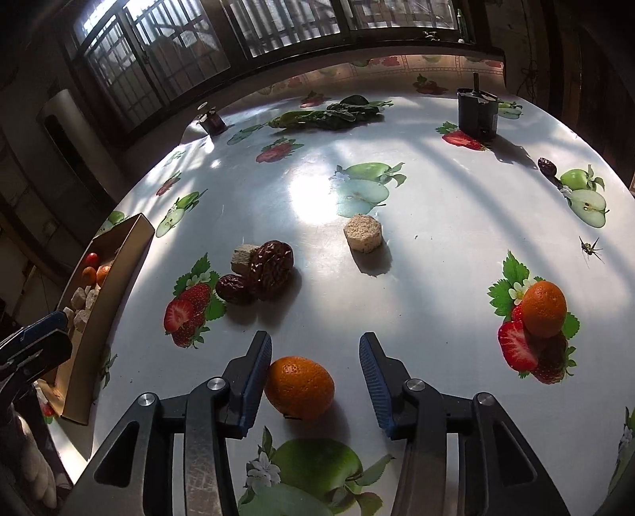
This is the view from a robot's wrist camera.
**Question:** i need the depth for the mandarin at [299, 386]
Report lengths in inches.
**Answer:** 4.0 inches.

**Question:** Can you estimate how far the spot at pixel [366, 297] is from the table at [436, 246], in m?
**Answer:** 0.065 meters.

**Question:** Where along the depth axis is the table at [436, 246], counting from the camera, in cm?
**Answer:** 15.9 centimeters.

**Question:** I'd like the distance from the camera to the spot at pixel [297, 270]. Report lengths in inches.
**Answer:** 7.2 inches.

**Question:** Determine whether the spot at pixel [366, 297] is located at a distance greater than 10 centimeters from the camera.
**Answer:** Yep.

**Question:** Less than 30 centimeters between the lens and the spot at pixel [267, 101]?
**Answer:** Nope.

